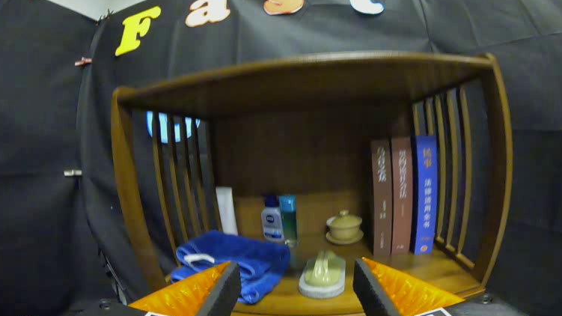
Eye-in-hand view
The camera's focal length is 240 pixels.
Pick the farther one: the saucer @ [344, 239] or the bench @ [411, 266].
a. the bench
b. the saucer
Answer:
b.
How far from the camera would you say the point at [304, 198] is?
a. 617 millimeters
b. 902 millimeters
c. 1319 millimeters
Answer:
a.
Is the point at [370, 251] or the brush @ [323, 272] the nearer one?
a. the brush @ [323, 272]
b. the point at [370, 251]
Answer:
a.
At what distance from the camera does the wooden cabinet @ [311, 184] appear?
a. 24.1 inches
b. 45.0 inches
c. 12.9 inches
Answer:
a.
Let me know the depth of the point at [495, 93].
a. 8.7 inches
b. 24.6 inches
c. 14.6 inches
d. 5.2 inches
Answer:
a.
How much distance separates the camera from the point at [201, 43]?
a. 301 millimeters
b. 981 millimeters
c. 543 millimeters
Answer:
b.
